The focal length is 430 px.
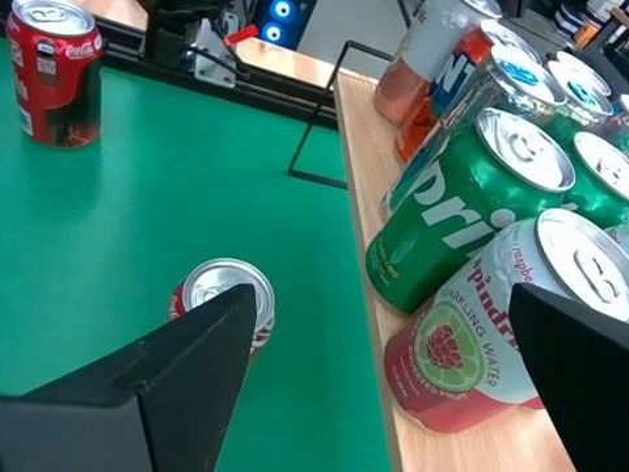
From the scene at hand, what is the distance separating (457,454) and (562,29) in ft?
18.900

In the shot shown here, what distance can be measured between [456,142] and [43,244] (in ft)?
1.107

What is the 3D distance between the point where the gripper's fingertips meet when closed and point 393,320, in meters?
0.158

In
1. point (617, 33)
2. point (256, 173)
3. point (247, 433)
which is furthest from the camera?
point (617, 33)

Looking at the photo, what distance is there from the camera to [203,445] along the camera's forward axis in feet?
0.266

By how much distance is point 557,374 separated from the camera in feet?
0.274

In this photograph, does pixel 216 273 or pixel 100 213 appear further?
pixel 100 213

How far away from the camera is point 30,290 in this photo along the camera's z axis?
1.121ft

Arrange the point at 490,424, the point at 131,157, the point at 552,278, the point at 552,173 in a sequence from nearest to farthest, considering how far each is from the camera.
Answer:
1. the point at 552,278
2. the point at 552,173
3. the point at 490,424
4. the point at 131,157

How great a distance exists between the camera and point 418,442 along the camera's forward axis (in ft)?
0.714

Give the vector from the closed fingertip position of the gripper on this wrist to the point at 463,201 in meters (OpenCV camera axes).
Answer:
(0.050, -0.034, 0.087)

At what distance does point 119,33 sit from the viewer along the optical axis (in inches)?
21.36

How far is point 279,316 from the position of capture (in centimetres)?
40.3

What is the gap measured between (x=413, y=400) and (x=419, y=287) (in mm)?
62

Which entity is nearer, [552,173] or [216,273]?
[552,173]

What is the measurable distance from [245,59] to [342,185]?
0.843ft

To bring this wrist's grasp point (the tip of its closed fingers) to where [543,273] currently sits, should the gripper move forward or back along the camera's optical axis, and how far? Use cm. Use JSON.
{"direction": "forward", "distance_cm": 4.1}

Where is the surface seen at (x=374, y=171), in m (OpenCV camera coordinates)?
(0.050, -0.053, 0.347)

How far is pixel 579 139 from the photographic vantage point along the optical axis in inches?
9.03

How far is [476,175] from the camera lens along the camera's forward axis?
0.615 ft

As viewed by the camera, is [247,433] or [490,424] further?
[247,433]

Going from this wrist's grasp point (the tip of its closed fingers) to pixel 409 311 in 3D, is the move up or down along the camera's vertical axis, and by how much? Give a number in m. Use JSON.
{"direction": "down", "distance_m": 0.029}

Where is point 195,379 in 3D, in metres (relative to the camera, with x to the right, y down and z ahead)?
(-0.021, 0.025, 0.077)

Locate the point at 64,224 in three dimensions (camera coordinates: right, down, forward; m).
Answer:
(-0.213, -0.010, 0.383)

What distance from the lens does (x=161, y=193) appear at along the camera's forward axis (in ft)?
1.442

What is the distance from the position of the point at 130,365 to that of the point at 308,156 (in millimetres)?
507

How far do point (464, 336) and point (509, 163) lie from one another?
78 mm
